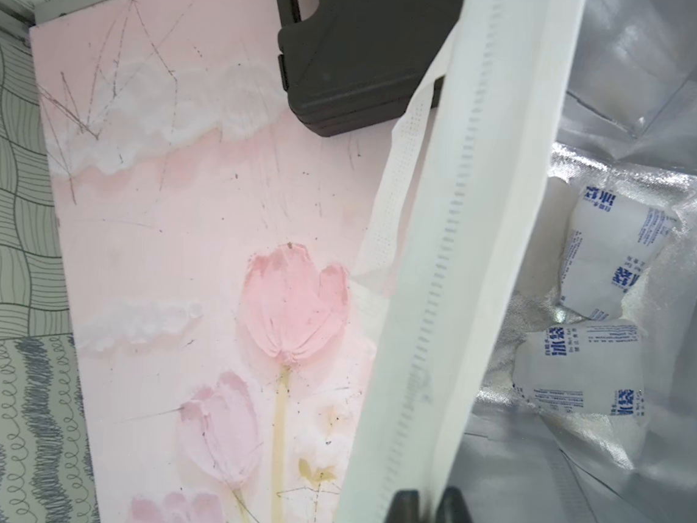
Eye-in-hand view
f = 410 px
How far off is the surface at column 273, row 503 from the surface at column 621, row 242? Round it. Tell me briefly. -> My estimate is 38 centimeters.
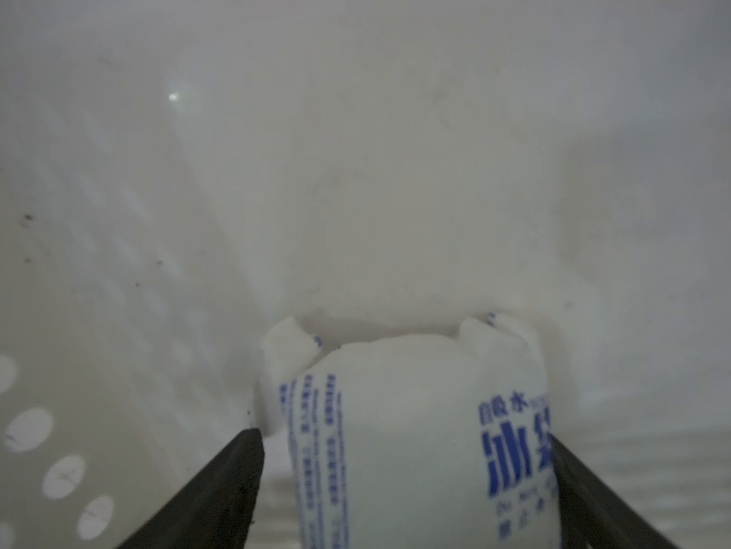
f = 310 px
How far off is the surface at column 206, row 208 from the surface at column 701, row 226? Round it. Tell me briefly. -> My estimate is 12 centimeters.
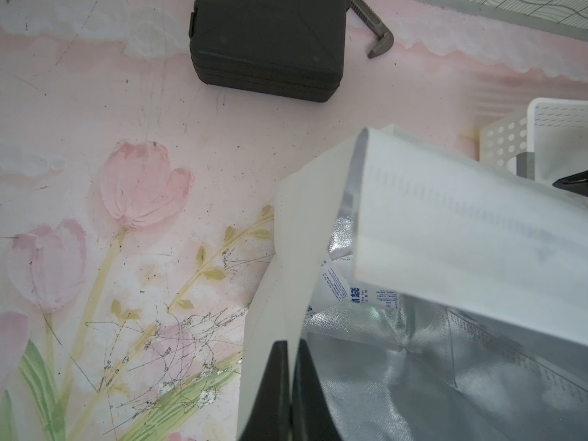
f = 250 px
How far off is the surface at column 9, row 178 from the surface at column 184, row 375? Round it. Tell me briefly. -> My estimate is 31 centimeters.
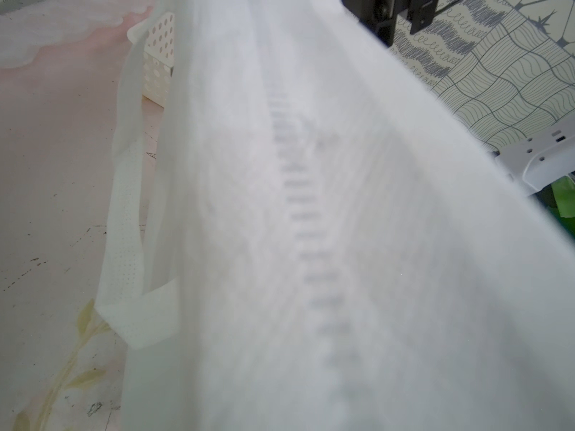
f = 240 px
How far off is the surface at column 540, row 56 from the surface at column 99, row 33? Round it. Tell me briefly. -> My estimate is 83 centimeters.
